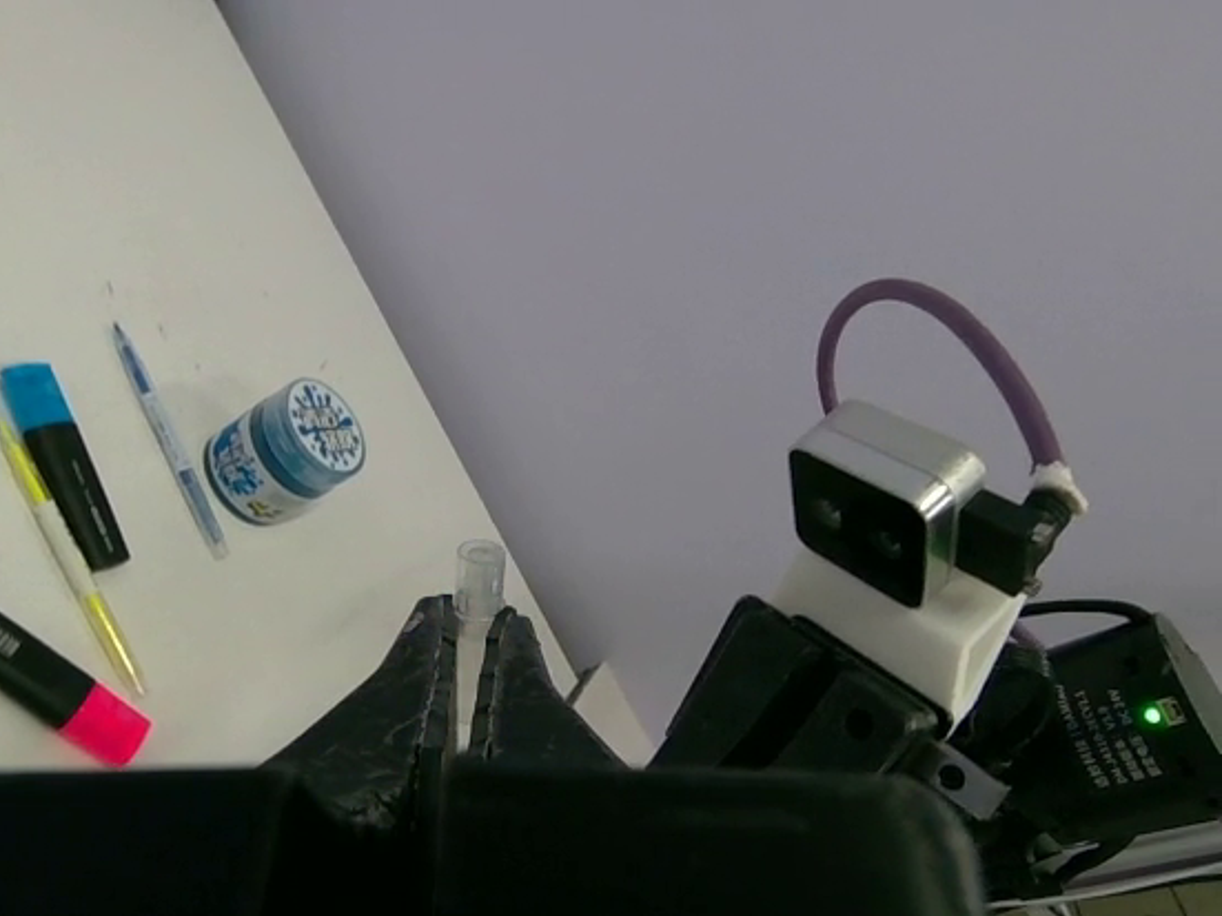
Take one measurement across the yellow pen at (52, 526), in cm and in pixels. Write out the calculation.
Physical size ≈ 14.0 cm
Endpoints: (0, 425), (139, 693)
Size in pixels = √((139 - 0)² + (693 - 425)²) = 302 px
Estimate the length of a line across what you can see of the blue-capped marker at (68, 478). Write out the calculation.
Physical size ≈ 10.6 cm
Endpoints: (18, 364), (108, 567)
Size in pixels = √((108 - 18)² + (567 - 364)²) = 222 px
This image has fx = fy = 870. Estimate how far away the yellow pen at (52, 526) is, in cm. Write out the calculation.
Distance from the camera = focal length × physical size / size in pixels = 870 × 14.0 / 302 = 40.3 cm
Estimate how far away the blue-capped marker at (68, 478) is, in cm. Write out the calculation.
Distance from the camera = focal length × physical size / size in pixels = 870 × 10.6 / 222 = 41.5 cm
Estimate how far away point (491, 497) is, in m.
0.816
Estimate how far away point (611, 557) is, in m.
0.792
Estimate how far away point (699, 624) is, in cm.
77.7
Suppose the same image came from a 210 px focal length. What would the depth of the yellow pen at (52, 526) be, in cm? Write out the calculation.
Distance from the camera = focal length × physical size / size in pixels = 210 × 14.0 / 302 = 9.7 cm
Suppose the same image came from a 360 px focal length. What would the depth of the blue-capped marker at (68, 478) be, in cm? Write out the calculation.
Distance from the camera = focal length × physical size / size in pixels = 360 × 10.6 / 222 = 17.2 cm
